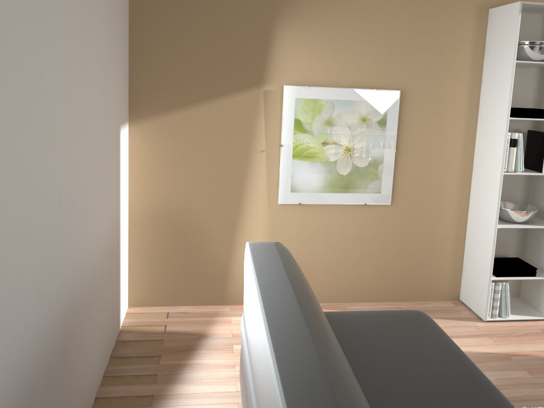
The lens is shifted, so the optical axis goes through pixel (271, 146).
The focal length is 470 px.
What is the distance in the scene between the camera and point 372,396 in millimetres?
1670

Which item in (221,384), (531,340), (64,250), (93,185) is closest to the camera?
(64,250)

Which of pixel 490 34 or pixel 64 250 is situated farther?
pixel 490 34

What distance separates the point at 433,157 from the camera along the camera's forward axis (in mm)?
3364

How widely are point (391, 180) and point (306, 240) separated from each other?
74cm

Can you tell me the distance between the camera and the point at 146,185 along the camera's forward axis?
313 cm

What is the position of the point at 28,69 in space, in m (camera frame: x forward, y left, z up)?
(1.36, 0.71, 0.22)

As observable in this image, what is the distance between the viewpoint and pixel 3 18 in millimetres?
1189

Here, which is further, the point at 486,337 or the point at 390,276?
the point at 390,276

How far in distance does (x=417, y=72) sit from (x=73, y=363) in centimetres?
267

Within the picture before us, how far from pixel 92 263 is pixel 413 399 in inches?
58.2

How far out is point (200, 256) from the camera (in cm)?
324

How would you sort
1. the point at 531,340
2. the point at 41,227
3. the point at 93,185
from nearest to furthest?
the point at 41,227
the point at 93,185
the point at 531,340

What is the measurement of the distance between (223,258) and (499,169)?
1.96 meters

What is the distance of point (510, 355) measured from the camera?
2833 mm

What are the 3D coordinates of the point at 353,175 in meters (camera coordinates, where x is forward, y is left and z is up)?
(3.28, -0.57, -0.20)

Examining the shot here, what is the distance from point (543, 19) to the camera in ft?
10.9

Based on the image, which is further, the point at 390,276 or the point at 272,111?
the point at 390,276

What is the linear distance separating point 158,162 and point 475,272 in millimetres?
2362

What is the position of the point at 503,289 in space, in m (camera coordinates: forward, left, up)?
(3.22, -1.60, -0.99)

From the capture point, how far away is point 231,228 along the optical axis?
10.6 ft

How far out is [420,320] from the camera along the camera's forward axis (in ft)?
7.38

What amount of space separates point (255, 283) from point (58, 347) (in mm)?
753
